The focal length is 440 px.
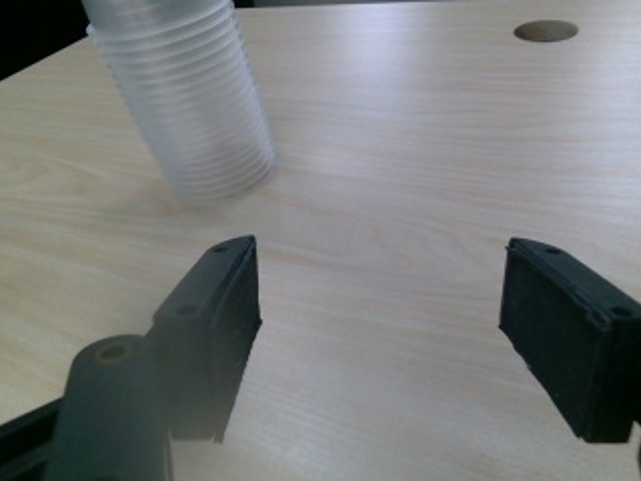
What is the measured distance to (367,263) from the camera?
201 mm

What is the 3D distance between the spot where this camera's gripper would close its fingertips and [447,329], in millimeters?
73

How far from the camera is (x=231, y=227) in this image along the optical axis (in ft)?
0.784

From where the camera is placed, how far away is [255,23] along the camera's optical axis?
0.492 m

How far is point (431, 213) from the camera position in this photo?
21.7 centimetres

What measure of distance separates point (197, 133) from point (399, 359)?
0.504 ft

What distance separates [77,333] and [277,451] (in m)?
0.116

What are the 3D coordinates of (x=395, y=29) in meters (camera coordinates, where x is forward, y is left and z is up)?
(0.407, -0.071, 0.200)

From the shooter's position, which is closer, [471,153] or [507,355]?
[507,355]

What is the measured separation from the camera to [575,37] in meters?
0.332

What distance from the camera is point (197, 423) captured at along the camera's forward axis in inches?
2.90

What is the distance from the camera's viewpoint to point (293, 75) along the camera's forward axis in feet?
1.219

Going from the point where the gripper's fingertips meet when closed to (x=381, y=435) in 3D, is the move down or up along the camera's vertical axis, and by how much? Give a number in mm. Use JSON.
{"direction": "down", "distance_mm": 59}

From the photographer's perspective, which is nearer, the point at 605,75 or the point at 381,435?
the point at 381,435

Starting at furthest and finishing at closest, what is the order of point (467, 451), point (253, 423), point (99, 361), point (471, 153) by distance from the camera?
1. point (471, 153)
2. point (253, 423)
3. point (467, 451)
4. point (99, 361)

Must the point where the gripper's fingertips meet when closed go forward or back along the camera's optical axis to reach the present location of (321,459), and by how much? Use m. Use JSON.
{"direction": "forward", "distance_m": 0.031}

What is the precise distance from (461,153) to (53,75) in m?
0.460

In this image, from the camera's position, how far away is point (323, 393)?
159 mm

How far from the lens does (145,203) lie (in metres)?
0.272

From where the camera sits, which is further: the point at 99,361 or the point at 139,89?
the point at 139,89

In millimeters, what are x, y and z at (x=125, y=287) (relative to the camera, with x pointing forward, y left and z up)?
(220, 96, -23)

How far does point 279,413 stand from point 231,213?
124mm

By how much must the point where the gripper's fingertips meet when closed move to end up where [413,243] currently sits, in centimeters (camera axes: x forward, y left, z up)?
(9.3, -3.0, 0.5)

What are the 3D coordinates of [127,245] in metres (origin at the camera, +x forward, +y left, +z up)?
(0.244, 0.106, -0.003)

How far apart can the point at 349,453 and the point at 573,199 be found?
6.23 inches

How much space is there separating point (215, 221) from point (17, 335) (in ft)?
0.349

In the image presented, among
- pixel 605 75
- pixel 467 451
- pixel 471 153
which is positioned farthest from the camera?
pixel 605 75
